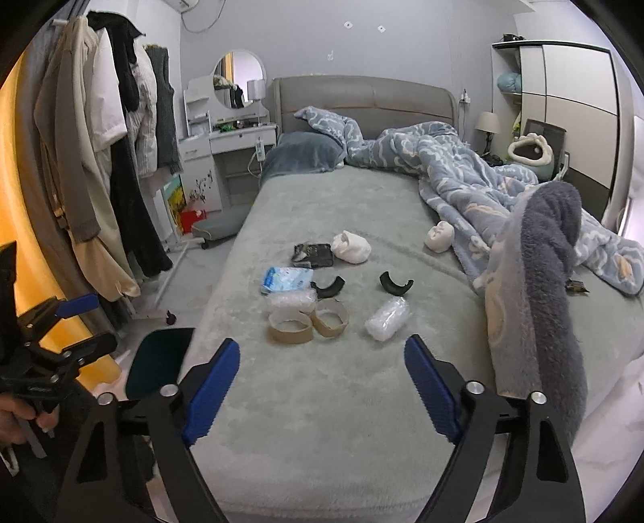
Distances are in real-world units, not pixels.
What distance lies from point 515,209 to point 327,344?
297mm

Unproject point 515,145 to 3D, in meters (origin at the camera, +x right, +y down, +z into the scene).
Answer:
(1.507, -0.983, 1.288)

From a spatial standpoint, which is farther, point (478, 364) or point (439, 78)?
point (439, 78)

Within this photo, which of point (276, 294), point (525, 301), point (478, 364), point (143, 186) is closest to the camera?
point (525, 301)

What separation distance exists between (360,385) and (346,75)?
2.137 meters

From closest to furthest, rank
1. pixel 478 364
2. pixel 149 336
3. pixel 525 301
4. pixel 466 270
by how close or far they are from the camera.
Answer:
pixel 525 301
pixel 478 364
pixel 466 270
pixel 149 336

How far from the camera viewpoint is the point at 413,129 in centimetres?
149.1

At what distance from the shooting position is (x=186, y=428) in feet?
0.181

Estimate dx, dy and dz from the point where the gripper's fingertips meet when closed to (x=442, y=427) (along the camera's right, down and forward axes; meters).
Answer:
(0.039, 0.016, -0.066)

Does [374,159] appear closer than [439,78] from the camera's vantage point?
Yes

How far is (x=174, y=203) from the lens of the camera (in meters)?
1.479

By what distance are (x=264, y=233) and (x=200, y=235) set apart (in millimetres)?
1069

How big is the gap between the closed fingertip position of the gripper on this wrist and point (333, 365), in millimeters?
149

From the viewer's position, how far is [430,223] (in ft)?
1.881

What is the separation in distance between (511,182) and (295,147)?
0.998 meters

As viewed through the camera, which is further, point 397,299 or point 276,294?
point 276,294

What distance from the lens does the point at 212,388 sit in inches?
3.11

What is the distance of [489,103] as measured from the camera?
1618 millimetres

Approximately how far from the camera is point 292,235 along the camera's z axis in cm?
53.9

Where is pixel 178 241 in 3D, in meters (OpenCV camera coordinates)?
(-0.933, -0.190, 1.408)

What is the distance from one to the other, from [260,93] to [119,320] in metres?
1.685

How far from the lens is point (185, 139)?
4.702 ft

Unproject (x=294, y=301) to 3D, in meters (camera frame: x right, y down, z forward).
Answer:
(-0.035, 0.039, 0.317)

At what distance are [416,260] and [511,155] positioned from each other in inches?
67.53

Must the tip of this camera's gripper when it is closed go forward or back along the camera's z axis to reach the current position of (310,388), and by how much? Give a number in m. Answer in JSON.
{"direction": "forward", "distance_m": 0.109}

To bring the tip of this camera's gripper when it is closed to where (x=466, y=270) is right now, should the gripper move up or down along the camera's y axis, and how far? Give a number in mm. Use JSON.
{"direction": "up", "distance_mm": 37}

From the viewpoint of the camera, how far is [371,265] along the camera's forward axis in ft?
1.399
